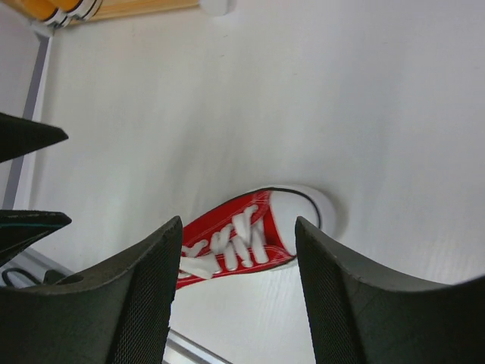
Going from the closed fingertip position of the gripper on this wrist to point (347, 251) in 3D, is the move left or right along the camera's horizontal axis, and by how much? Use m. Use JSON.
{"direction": "right", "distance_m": 0.037}

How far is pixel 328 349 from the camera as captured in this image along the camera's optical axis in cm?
9.2

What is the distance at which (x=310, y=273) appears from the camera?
11.5 cm

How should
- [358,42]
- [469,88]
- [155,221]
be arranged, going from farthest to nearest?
[155,221], [358,42], [469,88]

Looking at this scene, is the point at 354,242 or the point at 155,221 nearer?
the point at 354,242

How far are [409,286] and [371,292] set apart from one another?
0.034ft

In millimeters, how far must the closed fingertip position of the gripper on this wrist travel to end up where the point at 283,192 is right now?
154

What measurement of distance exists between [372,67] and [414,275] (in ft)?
0.676

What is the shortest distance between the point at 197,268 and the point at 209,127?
0.600 feet

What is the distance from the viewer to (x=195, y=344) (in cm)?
36.7

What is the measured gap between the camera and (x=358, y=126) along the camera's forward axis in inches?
11.83

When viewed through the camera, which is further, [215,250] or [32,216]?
[215,250]

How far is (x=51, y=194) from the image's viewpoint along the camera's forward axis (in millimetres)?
536

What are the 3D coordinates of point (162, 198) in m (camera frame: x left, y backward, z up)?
(0.109, -0.413, -0.022)

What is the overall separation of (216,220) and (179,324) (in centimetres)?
16.5

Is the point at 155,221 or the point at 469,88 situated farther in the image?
the point at 155,221

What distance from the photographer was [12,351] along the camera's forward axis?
43 mm

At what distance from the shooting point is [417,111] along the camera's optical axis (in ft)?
0.909

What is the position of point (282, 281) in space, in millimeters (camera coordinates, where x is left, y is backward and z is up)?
(-46, -323, -108)

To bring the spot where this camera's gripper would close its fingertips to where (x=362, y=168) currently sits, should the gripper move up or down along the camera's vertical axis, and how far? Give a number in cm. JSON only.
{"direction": "up", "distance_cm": 3.5}

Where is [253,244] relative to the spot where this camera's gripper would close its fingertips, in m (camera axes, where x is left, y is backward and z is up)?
(-0.014, -0.140, -0.039)

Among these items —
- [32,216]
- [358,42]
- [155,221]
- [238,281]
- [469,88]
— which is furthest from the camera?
[155,221]

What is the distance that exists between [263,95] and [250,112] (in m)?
0.025

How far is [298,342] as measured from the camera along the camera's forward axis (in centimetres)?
30.9

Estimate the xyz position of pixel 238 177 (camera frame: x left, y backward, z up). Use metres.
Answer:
(0.003, -0.360, 0.007)

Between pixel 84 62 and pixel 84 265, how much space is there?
13.95 inches

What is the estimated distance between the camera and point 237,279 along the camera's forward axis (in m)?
0.349
